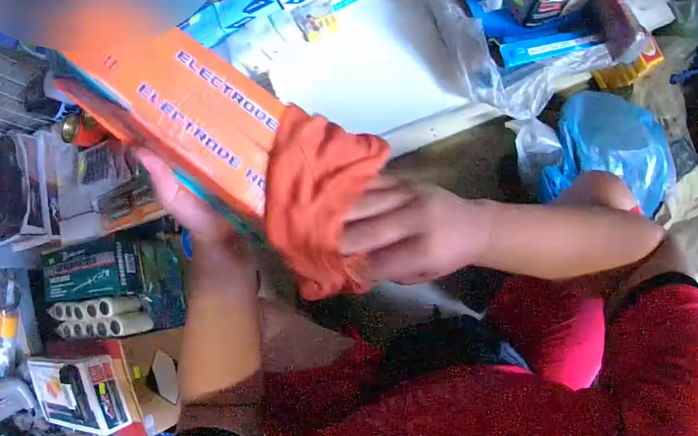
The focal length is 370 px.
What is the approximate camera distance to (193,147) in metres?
0.228

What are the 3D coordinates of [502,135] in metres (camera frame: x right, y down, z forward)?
(0.401, -0.195, 0.873)

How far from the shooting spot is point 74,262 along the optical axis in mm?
623

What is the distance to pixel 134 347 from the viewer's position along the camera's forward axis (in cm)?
59.8

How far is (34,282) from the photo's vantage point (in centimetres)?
63.9

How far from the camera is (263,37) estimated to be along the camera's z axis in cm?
49.7

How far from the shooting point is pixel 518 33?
427mm

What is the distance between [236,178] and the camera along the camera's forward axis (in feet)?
0.808

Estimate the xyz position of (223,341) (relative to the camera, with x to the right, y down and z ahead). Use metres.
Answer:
(-0.126, 0.134, 0.359)

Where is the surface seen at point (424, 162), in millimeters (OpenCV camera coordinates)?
(193, -135, 912)

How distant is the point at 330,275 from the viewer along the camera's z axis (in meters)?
0.265

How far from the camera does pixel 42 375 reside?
0.510 metres
